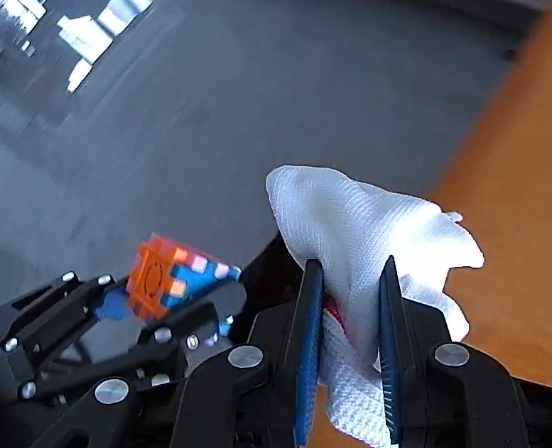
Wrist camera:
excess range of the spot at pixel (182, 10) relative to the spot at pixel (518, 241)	5.3 feet
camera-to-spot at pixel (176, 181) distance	4.5 feet
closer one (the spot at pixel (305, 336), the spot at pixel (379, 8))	the spot at pixel (305, 336)
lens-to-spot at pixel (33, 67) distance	8.5 feet
